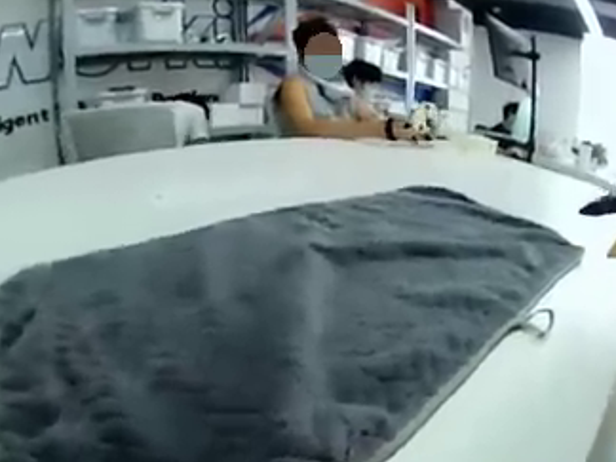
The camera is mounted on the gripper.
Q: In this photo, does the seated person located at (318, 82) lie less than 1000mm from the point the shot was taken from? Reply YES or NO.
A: NO
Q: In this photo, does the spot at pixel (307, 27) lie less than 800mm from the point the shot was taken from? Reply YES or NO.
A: NO
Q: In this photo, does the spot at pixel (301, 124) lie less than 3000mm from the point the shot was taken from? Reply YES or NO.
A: YES
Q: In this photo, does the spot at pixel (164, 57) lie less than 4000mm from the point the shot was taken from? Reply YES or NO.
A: YES
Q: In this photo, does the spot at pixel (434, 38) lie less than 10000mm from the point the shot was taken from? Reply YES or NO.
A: YES
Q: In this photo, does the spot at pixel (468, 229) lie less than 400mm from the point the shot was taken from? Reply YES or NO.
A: NO
